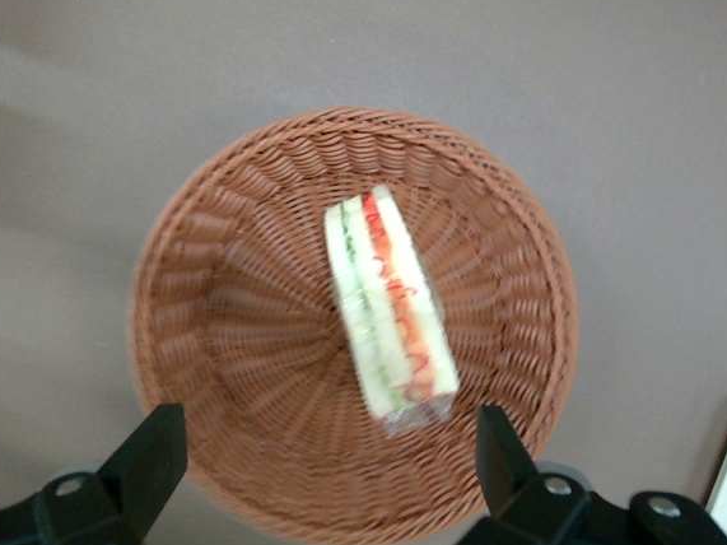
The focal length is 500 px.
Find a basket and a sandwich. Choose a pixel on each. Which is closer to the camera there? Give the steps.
Basket: pixel (215, 325), depth: about 36.2 cm
Sandwich: pixel (388, 312), depth: about 27.0 cm
Comparison: 27.0 < 36.2
Closer to the camera: sandwich
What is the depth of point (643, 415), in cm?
38.7
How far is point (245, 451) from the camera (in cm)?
35.4
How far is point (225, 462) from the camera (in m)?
0.342
